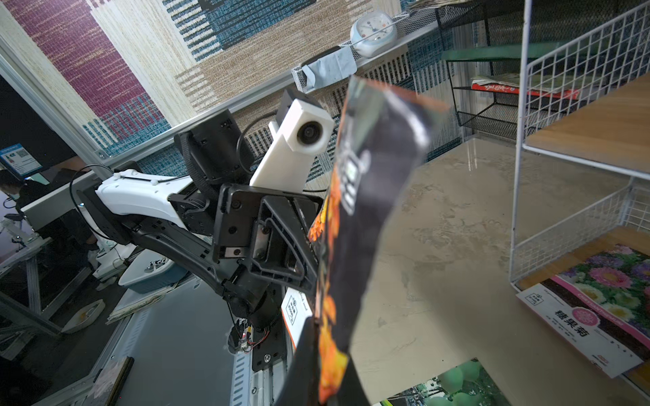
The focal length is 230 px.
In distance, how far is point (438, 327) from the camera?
0.372 meters

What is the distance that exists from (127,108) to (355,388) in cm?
74.7

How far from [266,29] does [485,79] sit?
1.701 feet

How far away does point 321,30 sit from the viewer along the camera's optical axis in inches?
23.14

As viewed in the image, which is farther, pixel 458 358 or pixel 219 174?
pixel 458 358

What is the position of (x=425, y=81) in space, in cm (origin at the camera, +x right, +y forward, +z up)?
(32.3, 70.4, 34.5)

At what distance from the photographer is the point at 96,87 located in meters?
0.533

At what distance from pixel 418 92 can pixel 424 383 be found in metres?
0.700

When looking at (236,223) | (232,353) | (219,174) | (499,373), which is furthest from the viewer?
(232,353)

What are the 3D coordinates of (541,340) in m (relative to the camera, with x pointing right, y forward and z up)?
(0.301, 0.311, -0.178)

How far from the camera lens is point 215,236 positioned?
18.3 cm

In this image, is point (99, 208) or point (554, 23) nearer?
point (99, 208)

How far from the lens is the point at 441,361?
0.337 metres

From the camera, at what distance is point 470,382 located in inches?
12.07

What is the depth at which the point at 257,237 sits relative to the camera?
0.182 metres

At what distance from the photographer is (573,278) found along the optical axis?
337mm

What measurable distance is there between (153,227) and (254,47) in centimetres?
45.8
